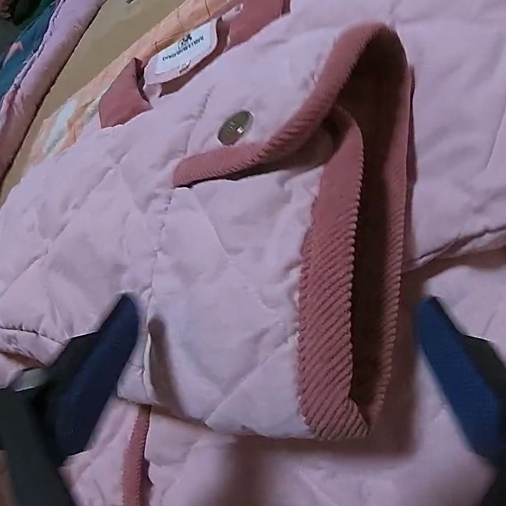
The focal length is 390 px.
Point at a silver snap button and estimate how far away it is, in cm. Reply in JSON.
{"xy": [238, 124], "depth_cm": 15.0}
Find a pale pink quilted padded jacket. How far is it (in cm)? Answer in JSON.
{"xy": [444, 138], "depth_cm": 13.0}
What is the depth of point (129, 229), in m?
0.16
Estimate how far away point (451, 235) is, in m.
0.12
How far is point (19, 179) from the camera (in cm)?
64.7
